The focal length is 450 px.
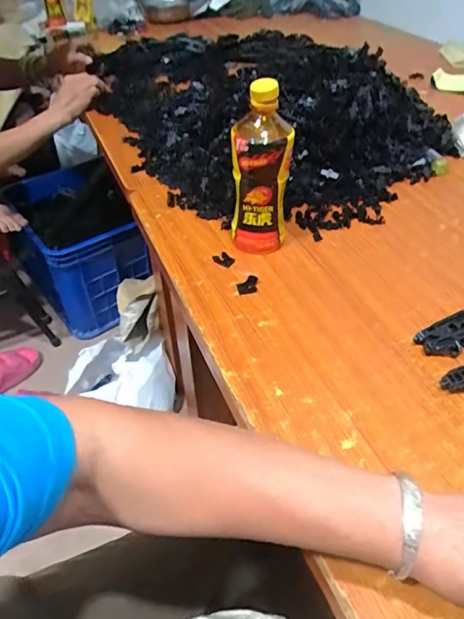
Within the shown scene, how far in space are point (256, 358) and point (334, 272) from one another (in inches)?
6.70

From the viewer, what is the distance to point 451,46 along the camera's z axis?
3.932 ft

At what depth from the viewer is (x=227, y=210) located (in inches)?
24.81

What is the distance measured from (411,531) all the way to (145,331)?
839 mm

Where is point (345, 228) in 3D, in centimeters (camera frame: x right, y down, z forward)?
(15.8, -11.2, 62.3)

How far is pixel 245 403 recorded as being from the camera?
16.55 inches

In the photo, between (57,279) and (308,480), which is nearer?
(308,480)

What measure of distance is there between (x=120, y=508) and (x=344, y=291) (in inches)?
13.90

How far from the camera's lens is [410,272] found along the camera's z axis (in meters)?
0.553

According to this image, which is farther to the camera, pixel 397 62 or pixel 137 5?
pixel 137 5

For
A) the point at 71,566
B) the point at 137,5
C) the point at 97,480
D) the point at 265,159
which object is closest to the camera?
the point at 97,480

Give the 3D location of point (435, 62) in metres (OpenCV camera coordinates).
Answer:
(0.517, -0.627, 1.140)

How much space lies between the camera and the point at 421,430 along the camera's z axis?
40.0 cm

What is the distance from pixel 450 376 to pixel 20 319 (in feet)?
4.108

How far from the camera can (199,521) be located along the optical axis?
0.928 ft

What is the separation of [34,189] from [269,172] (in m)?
1.050

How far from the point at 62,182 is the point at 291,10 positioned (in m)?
0.981

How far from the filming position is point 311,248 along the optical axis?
0.596 metres

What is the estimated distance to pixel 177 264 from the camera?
0.564 metres

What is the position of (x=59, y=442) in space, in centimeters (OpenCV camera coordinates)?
(-9.8, 7.5, 25.4)

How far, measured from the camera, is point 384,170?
0.698 m

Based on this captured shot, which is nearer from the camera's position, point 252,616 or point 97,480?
point 97,480

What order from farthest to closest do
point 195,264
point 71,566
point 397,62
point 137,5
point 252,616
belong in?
point 137,5 → point 397,62 → point 195,264 → point 71,566 → point 252,616
